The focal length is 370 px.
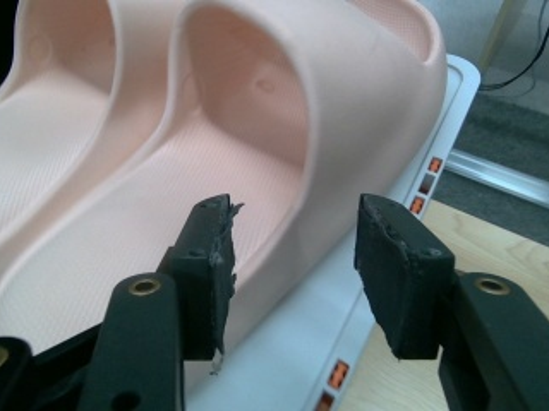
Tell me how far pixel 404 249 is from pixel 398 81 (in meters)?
0.104

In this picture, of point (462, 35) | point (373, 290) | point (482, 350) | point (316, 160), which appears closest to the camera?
point (482, 350)

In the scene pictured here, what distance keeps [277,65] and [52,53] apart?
0.131 m

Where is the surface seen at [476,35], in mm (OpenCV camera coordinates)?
(753, -639, 1403)

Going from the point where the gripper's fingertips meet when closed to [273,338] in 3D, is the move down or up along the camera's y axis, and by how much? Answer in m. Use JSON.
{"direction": "down", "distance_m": 0.046}

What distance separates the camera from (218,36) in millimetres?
182

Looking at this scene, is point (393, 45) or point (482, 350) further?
point (393, 45)

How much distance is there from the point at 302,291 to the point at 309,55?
92 mm

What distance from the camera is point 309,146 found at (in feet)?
0.421

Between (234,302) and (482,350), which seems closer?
(482,350)

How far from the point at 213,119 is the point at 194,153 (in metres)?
0.022

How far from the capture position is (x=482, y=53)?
1387 mm

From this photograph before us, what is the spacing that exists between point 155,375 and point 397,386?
0.283 metres

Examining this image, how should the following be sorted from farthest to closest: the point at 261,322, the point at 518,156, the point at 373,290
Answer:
the point at 518,156 > the point at 261,322 > the point at 373,290

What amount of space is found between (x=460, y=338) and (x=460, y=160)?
1278 mm

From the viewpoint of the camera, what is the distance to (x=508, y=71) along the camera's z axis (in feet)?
4.588

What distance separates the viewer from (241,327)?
0.141 meters

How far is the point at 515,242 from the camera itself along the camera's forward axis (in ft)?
1.121

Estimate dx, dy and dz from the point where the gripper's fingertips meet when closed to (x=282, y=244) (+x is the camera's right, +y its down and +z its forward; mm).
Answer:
(-3, 7, 22)

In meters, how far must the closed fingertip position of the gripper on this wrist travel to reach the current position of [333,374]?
0.062

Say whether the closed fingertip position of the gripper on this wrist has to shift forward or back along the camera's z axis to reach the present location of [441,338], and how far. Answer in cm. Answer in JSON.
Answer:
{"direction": "back", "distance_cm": 3.8}

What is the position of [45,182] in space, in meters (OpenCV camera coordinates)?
(-0.111, -0.011, 0.176)

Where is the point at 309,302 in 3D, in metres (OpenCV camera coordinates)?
(0.014, 0.040, 0.153)

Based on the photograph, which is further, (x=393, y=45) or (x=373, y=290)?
(x=393, y=45)

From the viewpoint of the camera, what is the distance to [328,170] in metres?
0.136

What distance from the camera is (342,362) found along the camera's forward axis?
138 mm

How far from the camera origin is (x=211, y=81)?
0.191 m
